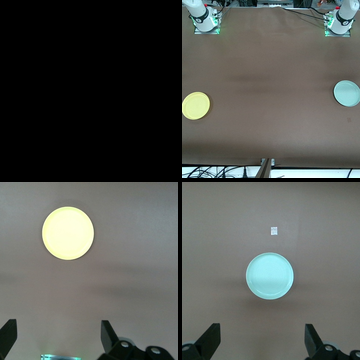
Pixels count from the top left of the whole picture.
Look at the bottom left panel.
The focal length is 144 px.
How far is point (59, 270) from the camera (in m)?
0.565
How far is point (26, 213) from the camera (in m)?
0.509
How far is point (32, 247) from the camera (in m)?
0.542
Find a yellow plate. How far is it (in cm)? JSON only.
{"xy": [68, 233], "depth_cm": 52.2}
